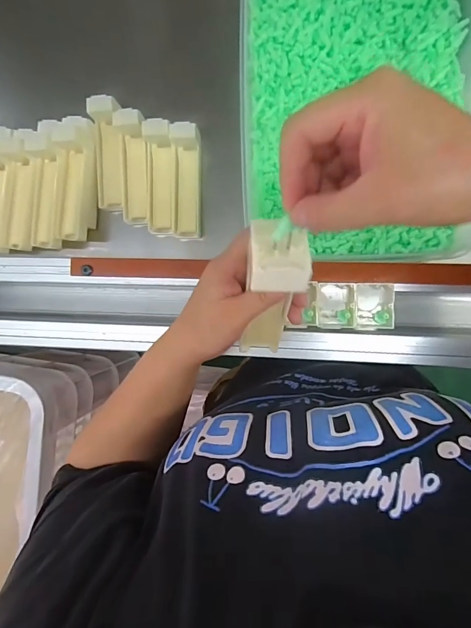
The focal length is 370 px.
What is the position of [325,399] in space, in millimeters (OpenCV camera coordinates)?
(75, 71, 309)

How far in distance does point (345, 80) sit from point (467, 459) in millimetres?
417

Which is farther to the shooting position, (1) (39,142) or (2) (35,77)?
(2) (35,77)

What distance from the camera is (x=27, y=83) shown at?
1662 mm

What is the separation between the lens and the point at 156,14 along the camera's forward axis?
194.1 centimetres

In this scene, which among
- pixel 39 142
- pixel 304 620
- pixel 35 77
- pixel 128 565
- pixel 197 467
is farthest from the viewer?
pixel 35 77

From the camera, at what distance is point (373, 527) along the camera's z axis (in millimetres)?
201

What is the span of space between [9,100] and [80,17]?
533 millimetres

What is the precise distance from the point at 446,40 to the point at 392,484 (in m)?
0.453

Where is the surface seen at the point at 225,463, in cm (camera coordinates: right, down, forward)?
(-0.7, 9.8, 24.3)

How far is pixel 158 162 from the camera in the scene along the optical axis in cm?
50.3

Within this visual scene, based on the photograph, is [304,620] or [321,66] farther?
[321,66]

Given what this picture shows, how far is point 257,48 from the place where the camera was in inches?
16.37

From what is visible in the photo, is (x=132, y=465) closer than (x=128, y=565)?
No

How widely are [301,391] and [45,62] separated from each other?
2050mm

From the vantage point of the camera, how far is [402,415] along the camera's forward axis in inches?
9.84

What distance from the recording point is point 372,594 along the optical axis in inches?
6.99

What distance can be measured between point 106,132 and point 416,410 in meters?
0.507

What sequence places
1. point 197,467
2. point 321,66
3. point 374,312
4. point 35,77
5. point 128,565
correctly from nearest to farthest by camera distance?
point 128,565
point 197,467
point 374,312
point 321,66
point 35,77

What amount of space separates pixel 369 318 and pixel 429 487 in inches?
7.42

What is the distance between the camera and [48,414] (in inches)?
16.39

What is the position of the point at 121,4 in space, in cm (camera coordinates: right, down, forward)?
(-57.4, -156.0, 181.7)

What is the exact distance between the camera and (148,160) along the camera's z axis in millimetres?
504
